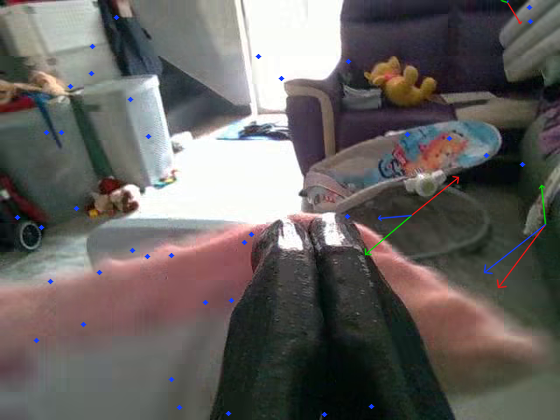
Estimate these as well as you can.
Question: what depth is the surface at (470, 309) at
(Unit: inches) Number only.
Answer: 3.8

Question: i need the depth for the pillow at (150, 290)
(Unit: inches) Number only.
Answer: 4.5

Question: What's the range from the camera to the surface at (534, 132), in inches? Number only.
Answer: 44.0

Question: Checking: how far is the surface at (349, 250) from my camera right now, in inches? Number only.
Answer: 2.9

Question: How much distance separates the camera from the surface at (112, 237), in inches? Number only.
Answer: 18.4

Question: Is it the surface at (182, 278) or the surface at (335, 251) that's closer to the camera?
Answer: surface at (335, 251)

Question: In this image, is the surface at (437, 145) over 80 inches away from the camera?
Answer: nope

